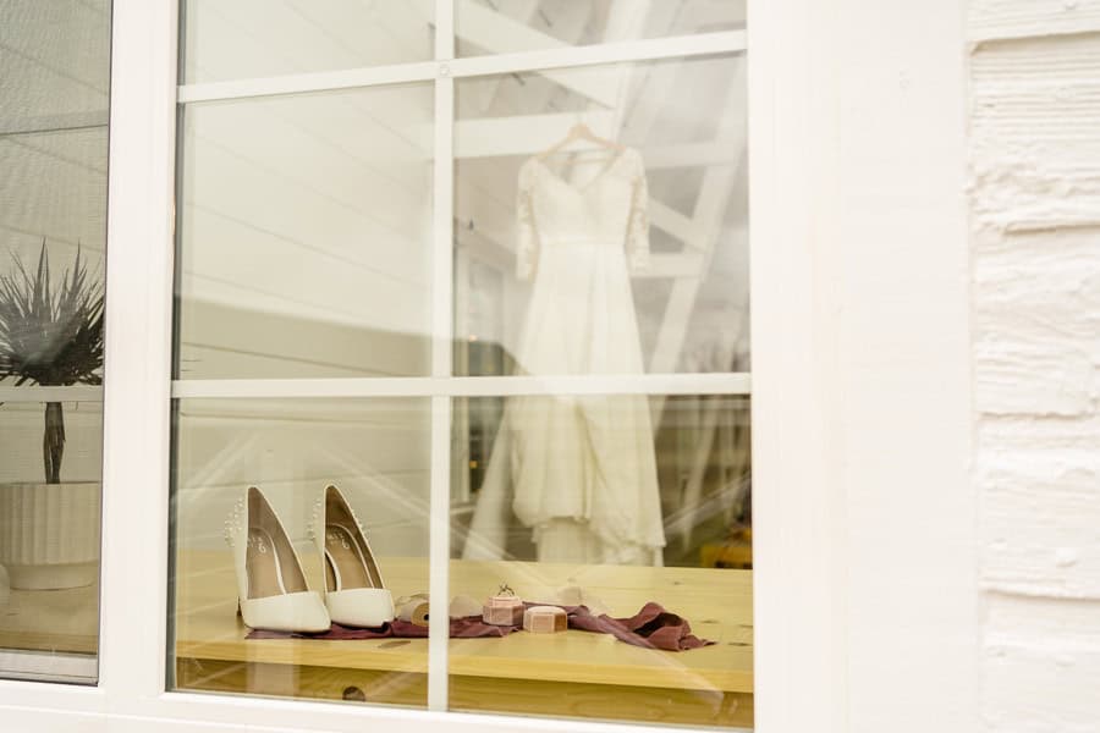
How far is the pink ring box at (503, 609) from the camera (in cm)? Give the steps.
Edge pixels: (482, 610), (523, 610)
Physical size across the view ≈ 4.9 cm
Size in the image = 523 - 482 = 41 px
Focal length ≈ 840 px
Depth = focal length × physical size / size in the image = 840 × 4.9 / 41 = 100.4 cm
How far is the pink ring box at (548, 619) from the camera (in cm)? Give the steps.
Edge pixels: (522, 619), (567, 619)
Physical size across the view ≈ 5.3 cm
Size in the image = 567 - 522 = 45 px
Depth = focal length × physical size / size in the image = 840 × 5.3 / 45 = 98.9 cm
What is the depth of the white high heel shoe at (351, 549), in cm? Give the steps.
Edge pixels: (326, 486), (379, 629)
Physical size across the view ≈ 19.1 cm
Size in the image = √((379 - 326)² + (629 - 486)²) = 153 px
Depth = focal length × physical size / size in the image = 840 × 19.1 / 153 = 104.9 cm
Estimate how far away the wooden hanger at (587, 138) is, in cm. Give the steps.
Edge pixels: (539, 153), (624, 148)
Physical size across the view ≈ 10.4 cm
Size in the image = √((624 - 539)² + (153 - 148)²) = 85 px
Depth = focal length × physical size / size in the image = 840 × 10.4 / 85 = 102.8 cm
